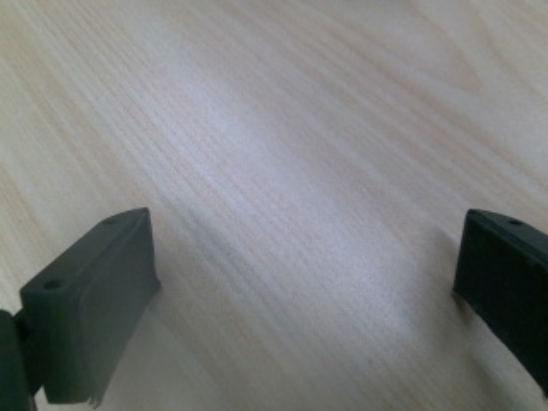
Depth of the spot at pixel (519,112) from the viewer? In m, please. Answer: Depth: 0.119 m.
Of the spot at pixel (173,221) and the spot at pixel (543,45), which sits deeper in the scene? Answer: That's the spot at pixel (543,45).
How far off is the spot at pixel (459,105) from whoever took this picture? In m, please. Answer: I'd say 0.120 m.
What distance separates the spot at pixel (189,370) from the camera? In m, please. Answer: It's roughly 0.094 m from the lens.
